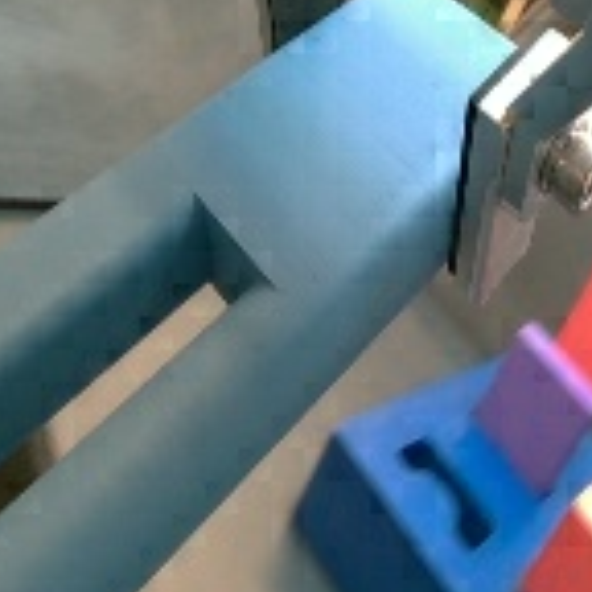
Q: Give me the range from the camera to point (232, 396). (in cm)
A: Close to 10.2 centimetres.
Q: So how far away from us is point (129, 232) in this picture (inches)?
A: Roughly 4.6 inches.
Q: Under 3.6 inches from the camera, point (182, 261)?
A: No.
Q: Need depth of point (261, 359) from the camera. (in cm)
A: Estimated at 10.3 centimetres.
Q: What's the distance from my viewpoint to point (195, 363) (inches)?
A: Estimated at 4.1 inches.
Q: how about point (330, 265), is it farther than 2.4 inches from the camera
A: Yes.
